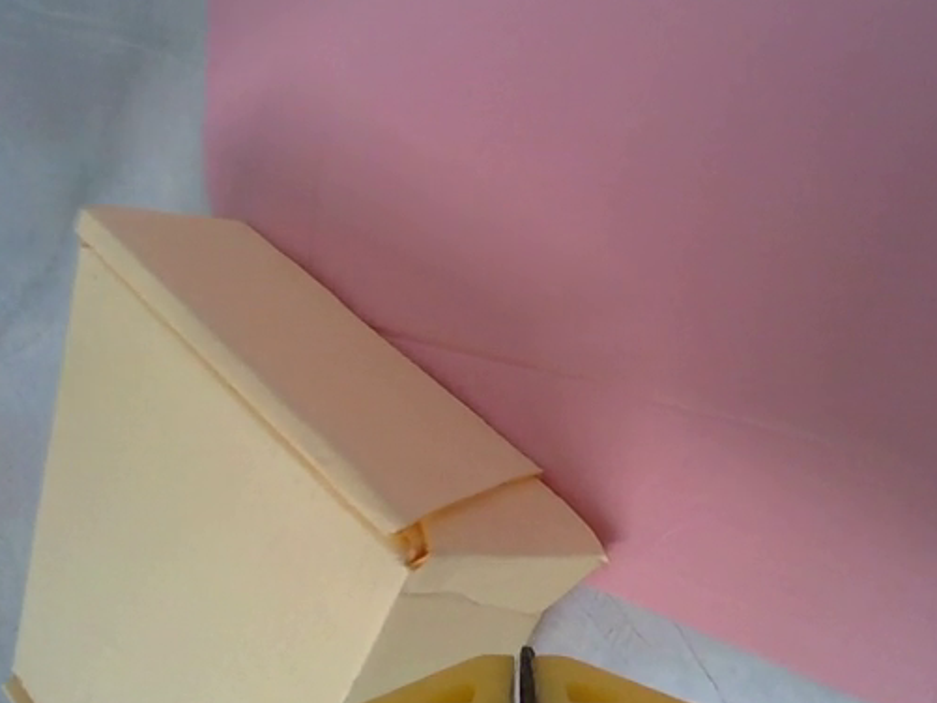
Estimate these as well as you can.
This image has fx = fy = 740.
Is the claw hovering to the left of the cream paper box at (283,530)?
no
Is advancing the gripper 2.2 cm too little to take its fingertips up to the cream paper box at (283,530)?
yes
